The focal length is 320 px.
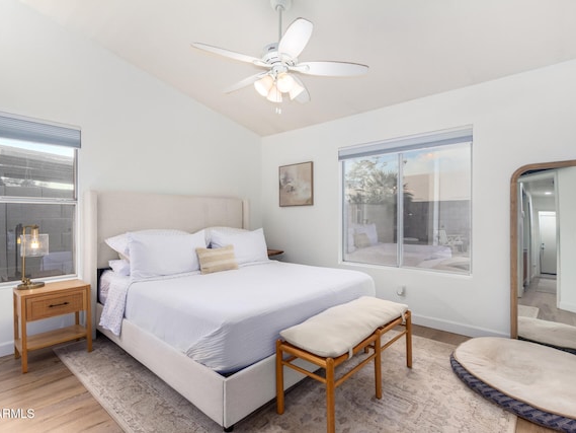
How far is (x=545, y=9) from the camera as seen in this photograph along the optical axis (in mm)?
2052

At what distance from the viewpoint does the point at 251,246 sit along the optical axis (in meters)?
3.48

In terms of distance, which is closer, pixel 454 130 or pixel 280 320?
pixel 280 320

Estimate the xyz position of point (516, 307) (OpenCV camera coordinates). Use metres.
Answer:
(1.95, 0.78, 2.70)

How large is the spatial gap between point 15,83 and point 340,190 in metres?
3.30

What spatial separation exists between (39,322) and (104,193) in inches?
49.9

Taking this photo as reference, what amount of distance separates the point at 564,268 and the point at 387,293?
5.07 ft

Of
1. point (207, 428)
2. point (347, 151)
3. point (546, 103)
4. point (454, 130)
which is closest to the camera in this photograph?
point (207, 428)

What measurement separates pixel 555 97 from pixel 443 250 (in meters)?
1.60

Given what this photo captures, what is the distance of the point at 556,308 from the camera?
2.56 meters

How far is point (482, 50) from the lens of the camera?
8.10 feet

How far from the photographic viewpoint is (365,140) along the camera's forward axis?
3.61 metres

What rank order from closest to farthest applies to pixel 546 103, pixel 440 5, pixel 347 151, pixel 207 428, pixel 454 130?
1. pixel 207 428
2. pixel 440 5
3. pixel 546 103
4. pixel 454 130
5. pixel 347 151

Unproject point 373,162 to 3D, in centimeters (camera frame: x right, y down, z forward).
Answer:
(102, -64, 379)

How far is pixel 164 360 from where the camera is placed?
1.98 metres

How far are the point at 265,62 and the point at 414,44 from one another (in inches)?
51.0

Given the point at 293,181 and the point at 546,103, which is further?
the point at 293,181

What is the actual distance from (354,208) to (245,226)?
4.90 feet

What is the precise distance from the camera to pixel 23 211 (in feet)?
9.03

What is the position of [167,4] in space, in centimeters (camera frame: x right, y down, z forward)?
(-95, -167, 249)

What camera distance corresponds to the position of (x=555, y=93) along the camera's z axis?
2523 millimetres

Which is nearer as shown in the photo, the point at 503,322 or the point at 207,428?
the point at 207,428

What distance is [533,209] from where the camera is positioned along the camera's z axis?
267 cm
